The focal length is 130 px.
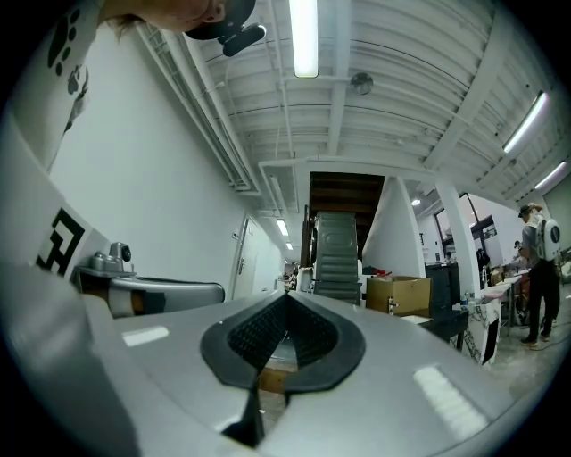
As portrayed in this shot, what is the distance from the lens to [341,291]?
50.29 inches

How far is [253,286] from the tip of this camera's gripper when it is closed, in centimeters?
360.2

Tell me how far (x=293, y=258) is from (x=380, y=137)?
3.98 metres

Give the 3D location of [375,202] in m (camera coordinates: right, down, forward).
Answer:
(1.526, -0.413, 2.118)

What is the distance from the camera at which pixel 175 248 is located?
1203mm

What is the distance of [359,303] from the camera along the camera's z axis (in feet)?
3.95

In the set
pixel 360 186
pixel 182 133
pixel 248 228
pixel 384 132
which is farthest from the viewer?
pixel 248 228

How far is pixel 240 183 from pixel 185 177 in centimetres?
98.8

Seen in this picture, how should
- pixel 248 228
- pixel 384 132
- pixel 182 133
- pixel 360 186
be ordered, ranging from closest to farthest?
1. pixel 182 133
2. pixel 384 132
3. pixel 360 186
4. pixel 248 228

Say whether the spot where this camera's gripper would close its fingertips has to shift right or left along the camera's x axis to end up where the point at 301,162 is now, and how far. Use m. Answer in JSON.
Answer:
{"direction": "right", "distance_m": 0.175}

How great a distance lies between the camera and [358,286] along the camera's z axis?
50.10 inches

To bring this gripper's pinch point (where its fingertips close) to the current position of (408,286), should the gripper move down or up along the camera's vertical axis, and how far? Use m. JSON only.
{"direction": "down", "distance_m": 0.517}

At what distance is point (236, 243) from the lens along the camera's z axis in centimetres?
249.1

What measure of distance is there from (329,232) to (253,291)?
275.7 cm

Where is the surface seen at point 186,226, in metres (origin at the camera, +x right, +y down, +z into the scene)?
(-1.181, 0.007, 1.344)

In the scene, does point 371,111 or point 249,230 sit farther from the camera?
point 249,230

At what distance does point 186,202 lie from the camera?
132.0 centimetres

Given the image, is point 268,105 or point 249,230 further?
point 249,230

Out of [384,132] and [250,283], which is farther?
[250,283]

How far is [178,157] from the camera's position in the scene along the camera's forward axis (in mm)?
1133

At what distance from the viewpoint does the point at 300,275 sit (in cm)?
227.8

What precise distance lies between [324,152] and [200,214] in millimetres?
1898

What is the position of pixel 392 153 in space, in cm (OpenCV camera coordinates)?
(150.4, -105.2, 153.1)

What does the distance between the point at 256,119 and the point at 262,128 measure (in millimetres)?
142

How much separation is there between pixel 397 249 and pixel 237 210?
2.74 metres

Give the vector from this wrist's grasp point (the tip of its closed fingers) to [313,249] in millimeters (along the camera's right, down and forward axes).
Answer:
(302, 224, 1435)

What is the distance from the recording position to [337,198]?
2.25 metres
